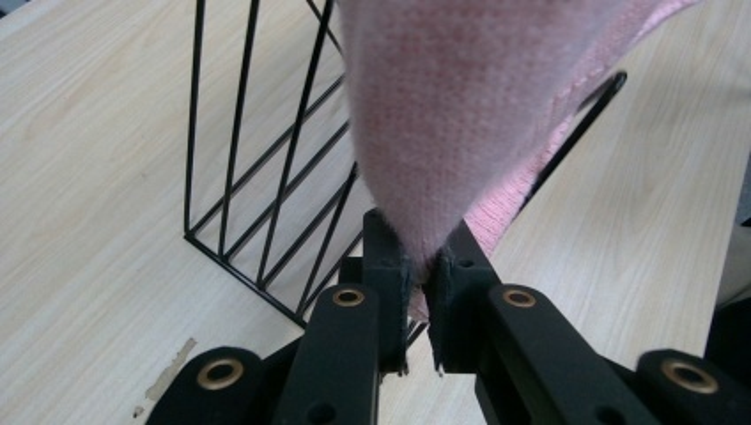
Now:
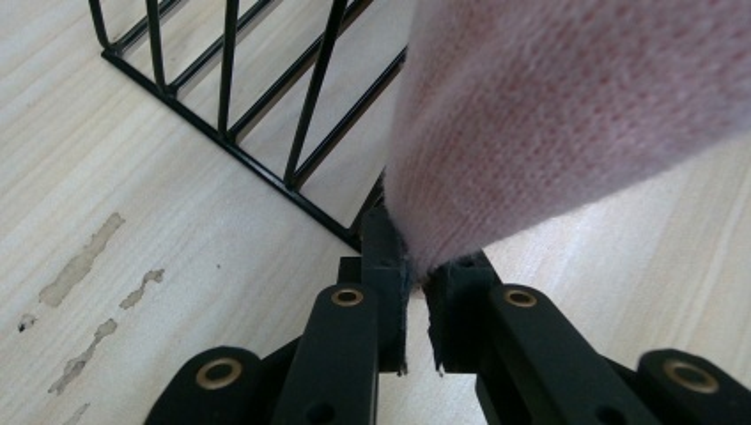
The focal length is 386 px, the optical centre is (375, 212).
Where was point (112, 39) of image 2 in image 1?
[191, 224]
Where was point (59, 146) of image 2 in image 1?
[156, 295]
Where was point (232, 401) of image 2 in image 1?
on the gripper
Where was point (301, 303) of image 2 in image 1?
hidden
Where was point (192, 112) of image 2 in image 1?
[237, 270]
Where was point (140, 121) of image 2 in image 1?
[205, 277]
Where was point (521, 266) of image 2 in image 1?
hidden
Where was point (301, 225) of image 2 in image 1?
hidden
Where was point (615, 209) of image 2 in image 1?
hidden
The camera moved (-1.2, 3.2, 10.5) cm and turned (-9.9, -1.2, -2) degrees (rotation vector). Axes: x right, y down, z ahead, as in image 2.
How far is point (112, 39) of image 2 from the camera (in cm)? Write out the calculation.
Same point in image 1: (191, 224)
Lens distortion: small
With the camera's turn undone = (191, 224) rotated by (9.9, 1.2, 2) degrees = (200, 151)
Parallax in y = 151 − 39 = 112 px
Pixels from centre = 151 − 212 = -61 px
Depth = (focal length × move down − pixels from centre × move ahead) ÷ parallax = (386 × 3.2 − (-61) × 10.5) ÷ 112 = (1235.2 − (-640.5)) ÷ 112 = 1875.7 ÷ 112 = 16.7 cm
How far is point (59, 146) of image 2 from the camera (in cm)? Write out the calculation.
Same point in image 1: (156, 295)
Lens distortion: small
With the camera's turn undone = (156, 295) rotated by (9.9, 1.2, 2) degrees = (169, 219)
Parallax in x = 169 − 59 = 110 px
Pixels from centre = 169 − 375 = -206 px
Depth = (focal length × move right − pixels from centre × move ahead) ÷ parallax = (386 × (-1.2) − (-206) × 10.5) ÷ 110 = (-463.2 − (-2163)) ÷ 110 = 1699.8 ÷ 110 = 15.5 cm
